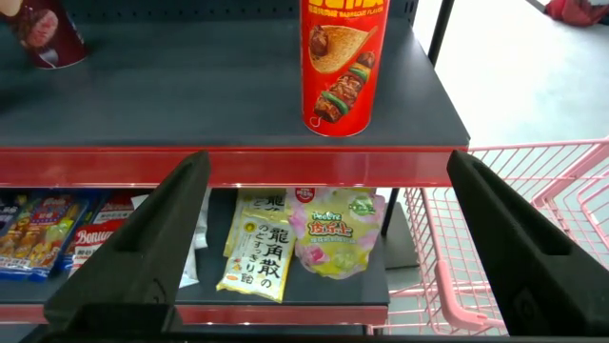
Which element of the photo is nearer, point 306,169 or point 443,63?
point 306,169

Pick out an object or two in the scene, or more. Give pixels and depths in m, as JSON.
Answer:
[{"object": "pink cart", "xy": [446, 292], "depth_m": 0.395}]

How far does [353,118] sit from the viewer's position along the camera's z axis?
271 millimetres

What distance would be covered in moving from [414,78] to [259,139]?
0.197 m

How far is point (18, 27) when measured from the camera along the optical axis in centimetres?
35.0

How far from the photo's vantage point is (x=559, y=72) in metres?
2.106

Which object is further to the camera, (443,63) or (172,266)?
(443,63)

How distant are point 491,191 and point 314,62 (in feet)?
0.569

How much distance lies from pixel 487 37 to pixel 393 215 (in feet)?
6.735

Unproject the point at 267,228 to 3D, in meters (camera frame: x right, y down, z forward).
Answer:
(-0.075, 0.124, 0.673)

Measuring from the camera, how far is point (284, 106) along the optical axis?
0.326 m

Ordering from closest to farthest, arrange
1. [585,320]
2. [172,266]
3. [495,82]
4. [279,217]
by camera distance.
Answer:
[585,320] → [172,266] → [279,217] → [495,82]

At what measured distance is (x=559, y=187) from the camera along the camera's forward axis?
2.021 ft

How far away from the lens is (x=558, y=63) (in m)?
2.190

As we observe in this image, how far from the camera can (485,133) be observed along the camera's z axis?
5.628ft

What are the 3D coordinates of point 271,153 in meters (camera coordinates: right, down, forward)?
(-0.028, -0.015, 0.285)

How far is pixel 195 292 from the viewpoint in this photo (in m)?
0.609

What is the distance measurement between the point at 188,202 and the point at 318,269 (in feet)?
1.782
